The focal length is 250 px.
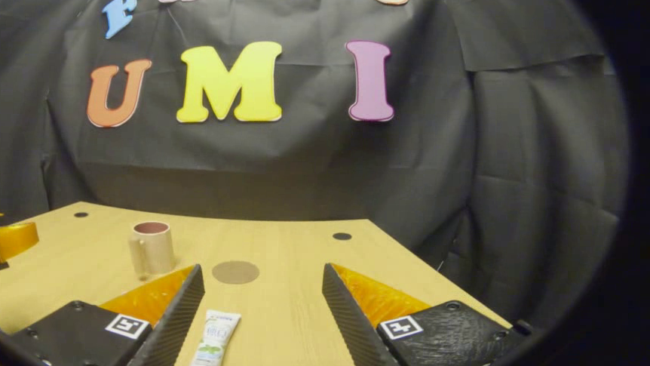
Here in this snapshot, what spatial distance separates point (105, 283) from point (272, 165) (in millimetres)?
595

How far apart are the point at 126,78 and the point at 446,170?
4.208ft

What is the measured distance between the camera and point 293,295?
1.251 ft

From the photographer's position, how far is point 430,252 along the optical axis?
887 mm

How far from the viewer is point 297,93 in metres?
0.710

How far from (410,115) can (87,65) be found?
1.402 m

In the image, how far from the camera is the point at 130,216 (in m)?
0.588

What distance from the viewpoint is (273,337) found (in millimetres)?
267

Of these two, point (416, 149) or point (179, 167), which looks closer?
point (179, 167)

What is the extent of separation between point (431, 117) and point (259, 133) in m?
0.597

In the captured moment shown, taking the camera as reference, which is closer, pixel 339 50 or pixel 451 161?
pixel 339 50

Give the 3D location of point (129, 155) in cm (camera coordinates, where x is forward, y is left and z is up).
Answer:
(64.9, 68.8, 10.0)

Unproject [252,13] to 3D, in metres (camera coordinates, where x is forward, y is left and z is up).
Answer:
(0.667, 0.231, 0.724)

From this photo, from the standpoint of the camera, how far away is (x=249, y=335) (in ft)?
0.862

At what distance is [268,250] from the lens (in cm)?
55.5

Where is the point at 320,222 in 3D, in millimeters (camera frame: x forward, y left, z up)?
(782, 12, -145)

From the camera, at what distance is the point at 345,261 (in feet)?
1.726

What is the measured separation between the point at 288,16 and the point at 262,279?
37.03 inches

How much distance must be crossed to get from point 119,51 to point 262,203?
96.3 centimetres

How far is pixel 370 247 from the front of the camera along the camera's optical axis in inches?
23.79
